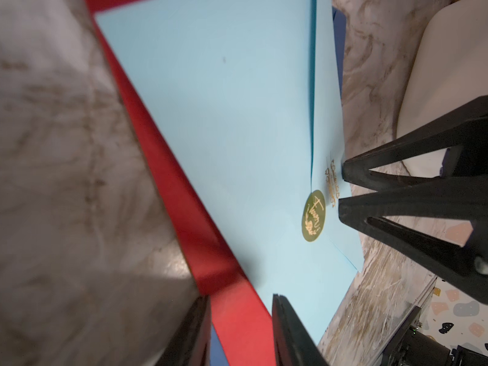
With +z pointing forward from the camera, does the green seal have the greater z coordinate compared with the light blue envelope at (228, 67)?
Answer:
Yes.
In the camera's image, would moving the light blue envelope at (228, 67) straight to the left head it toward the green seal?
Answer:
No.
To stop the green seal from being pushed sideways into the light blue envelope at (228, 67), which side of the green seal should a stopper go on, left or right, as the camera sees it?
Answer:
Left.
